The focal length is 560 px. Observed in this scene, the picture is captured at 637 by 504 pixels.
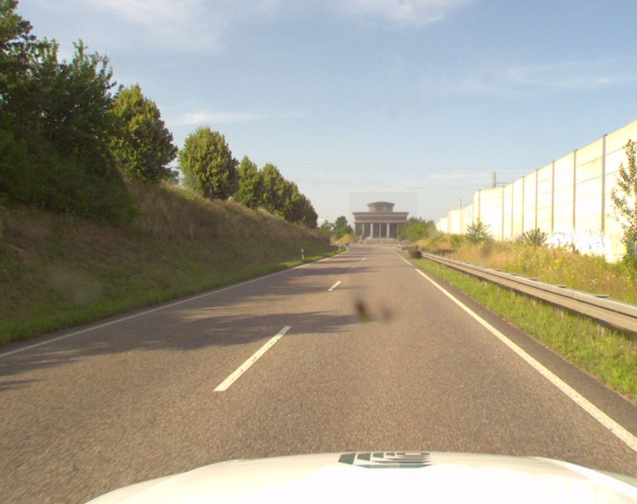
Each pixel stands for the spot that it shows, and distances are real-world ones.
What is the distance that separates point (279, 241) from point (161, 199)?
2335 centimetres

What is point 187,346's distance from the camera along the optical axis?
850cm

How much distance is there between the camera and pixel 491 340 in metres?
8.29

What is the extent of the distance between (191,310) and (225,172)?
3916 cm

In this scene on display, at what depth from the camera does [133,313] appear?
504 inches

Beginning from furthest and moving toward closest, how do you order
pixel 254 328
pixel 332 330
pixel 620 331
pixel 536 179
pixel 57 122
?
pixel 536 179 > pixel 57 122 > pixel 254 328 > pixel 332 330 > pixel 620 331

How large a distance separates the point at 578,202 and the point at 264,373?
2995 centimetres

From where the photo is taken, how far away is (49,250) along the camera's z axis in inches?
739

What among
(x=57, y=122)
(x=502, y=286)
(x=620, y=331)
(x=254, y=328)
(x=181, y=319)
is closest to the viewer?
(x=620, y=331)

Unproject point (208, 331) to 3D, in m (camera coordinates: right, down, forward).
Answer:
(-1.82, 1.34, 9.86)

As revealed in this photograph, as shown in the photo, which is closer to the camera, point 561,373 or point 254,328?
point 561,373

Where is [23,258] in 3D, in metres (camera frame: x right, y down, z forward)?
(-8.25, 0.18, 16.84)

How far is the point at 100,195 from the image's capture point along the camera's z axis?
24181 mm

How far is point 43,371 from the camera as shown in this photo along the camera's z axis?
23.6 ft

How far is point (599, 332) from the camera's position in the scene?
8223mm

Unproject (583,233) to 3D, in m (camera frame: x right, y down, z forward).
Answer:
(15.31, -1.04, 30.53)

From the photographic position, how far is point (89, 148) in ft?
80.7

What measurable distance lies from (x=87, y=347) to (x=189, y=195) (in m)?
38.1

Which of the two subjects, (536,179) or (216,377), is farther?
(536,179)

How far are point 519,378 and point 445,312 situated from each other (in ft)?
18.7

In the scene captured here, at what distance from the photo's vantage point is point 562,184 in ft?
115

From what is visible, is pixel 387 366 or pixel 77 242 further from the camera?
pixel 77 242

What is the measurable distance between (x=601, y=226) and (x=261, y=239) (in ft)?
104
